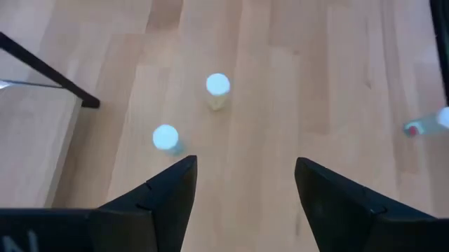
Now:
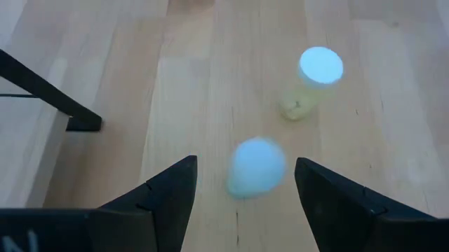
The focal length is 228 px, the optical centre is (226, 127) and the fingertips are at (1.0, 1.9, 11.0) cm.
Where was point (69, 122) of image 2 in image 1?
[80, 102]
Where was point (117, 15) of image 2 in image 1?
[111, 30]
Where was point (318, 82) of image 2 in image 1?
[213, 94]
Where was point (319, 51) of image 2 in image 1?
[217, 77]
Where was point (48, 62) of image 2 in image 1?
[66, 62]
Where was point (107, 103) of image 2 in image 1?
[103, 91]
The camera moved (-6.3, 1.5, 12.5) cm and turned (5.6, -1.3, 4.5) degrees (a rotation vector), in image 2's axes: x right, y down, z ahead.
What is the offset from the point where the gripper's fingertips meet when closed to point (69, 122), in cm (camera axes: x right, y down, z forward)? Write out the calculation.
In image 1: (80, 102)
Lens distortion: small
With the camera's turn undone = (80, 102) rotated by (-5.6, 1.3, -4.5) degrees = (87, 136)
Shift in x = 87 - 69 = 18 px
Pixels from centre = 87 - 226 = -139 px
Depth = (focal length * move right - pixels from centre * move ahead) / shift = (228 * (-6.3) - (-139) * 12.5) / 18 = (-1436.4 - (-1737.5)) / 18 = 301.1 / 18 = 16.7 cm
Right of the camera ≈ -11.7 cm
Down from the camera ≈ -0.4 cm
Offset = (right, down, depth) - fingertips = (-11.7, -0.4, 16.7) - (1.0, 1.9, 11.0) = (-12.7, -2.3, 5.7) cm
Between the fingers? no
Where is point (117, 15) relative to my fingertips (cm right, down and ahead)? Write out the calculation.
In image 1: (111, 30)
Lens distortion: small
With the camera's turn undone = (111, 30) rotated by (-5.6, 1.3, -4.5) degrees = (115, 65)
Shift in y = 65 - 15 = 50 px
Pixels from centre = 65 - 127 = -62 px
Depth = (focal length * move down - pixels from centre * move ahead) / shift = (228 * 1.5 - (-62) * 12.5) / 50 = (342 - (-775)) / 50 = 1117 / 50 = 22.3 cm
Right of the camera ≈ -10.8 cm
Down from the camera ≈ -11.2 cm
Offset = (right, down, depth) - fingertips = (-10.8, -11.2, 22.3) - (1.0, 1.9, 11.0) = (-11.8, -13.1, 11.3) cm
Between the fingers? no
